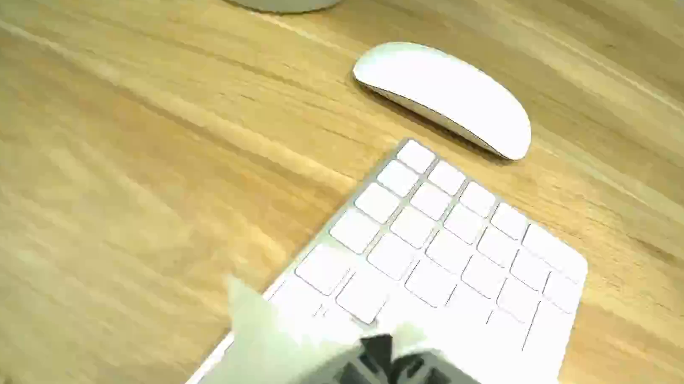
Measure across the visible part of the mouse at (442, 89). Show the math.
Actual size ~ 11.0 cm
Edges: (367, 50), (531, 135)
Size in the image = sqrt((531 - 367)**2 + (135 - 50)**2) = 185 px
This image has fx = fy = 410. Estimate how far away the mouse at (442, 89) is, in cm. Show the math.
Distance = focal length * actual size / size in the image = 410 * 11.0 / 185 = 24.4 cm
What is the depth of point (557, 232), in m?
0.217
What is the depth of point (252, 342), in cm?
12.9
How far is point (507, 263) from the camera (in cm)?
18.7
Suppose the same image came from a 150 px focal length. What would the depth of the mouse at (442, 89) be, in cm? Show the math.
Distance = focal length * actual size / size in the image = 150 * 11.0 / 185 = 8.9 cm
